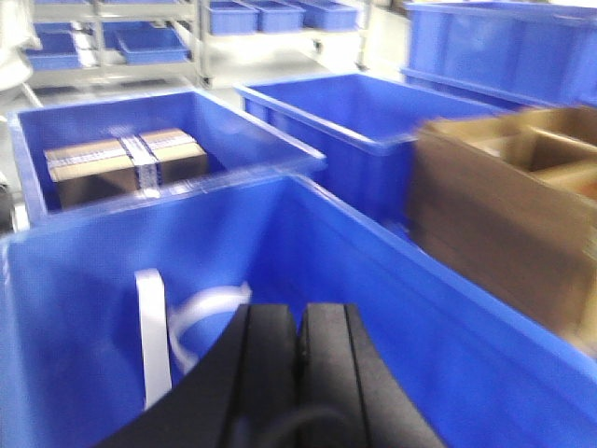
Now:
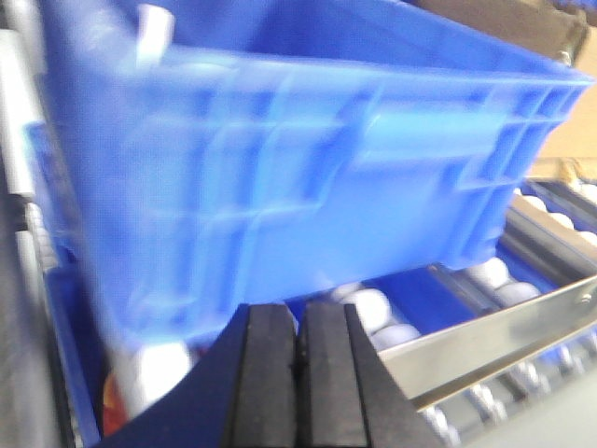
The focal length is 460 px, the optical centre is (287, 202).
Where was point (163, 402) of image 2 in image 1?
on the gripper
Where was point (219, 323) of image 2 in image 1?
out of view
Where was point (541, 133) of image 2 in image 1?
out of view
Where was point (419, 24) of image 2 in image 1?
[431, 285]
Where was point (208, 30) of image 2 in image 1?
[211, 269]
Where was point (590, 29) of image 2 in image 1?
out of view
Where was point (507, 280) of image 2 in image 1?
out of view
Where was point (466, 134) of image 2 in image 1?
out of view
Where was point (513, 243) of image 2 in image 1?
out of view
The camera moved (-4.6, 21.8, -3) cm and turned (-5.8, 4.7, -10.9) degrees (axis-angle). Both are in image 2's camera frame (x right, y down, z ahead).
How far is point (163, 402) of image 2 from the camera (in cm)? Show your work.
Match in image 1: it moves with the camera, so can't triangulate
Depth by eye ~ 7.6 cm
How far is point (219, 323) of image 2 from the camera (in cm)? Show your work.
Match in image 1: out of view, so can't triangulate
Depth by eye ~ 27.9 cm
